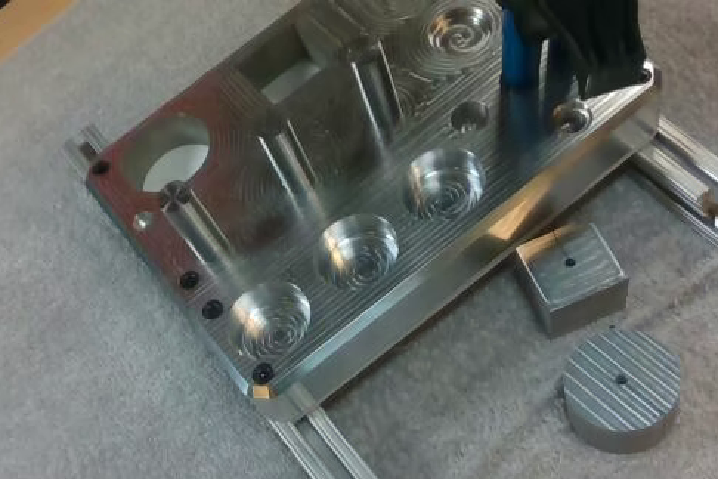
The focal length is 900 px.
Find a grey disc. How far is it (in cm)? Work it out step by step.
Position in the image: (622, 376)
Endpoints: (616, 453), (625, 332)
Size in pixels = sqrt((625 - 616)^2 + (453 - 332)^2) = 121 px
Actual size: about 5.4 cm
Depth = focal length * actual size / size in pixels = 900 * 5.4 / 121 = 40.2 cm
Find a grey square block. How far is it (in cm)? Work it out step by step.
Position in the image: (571, 274)
Endpoints: (553, 233), (591, 321)
Size in pixels = sqrt((591 - 553)^2 + (321 - 233)^2) = 96 px
Actual size: about 4.6 cm
Depth = focal length * actual size / size in pixels = 900 * 4.6 / 96 = 43.1 cm
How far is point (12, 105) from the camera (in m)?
0.60
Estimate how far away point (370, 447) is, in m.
0.44
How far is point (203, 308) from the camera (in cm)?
42.6
